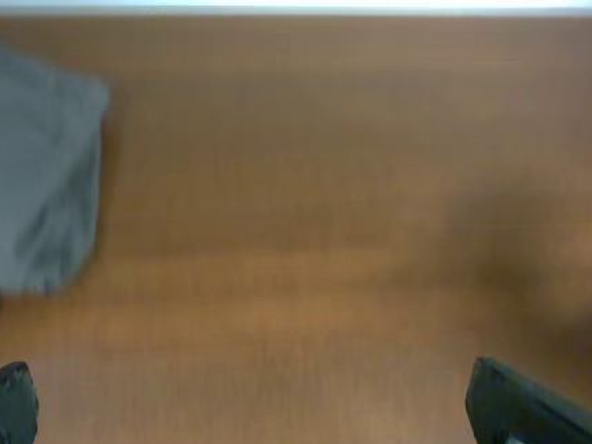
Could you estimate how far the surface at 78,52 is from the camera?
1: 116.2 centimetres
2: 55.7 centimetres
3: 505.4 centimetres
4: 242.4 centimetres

2

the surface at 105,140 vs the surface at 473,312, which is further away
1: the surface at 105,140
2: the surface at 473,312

1

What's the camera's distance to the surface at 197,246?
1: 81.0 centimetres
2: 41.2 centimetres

2

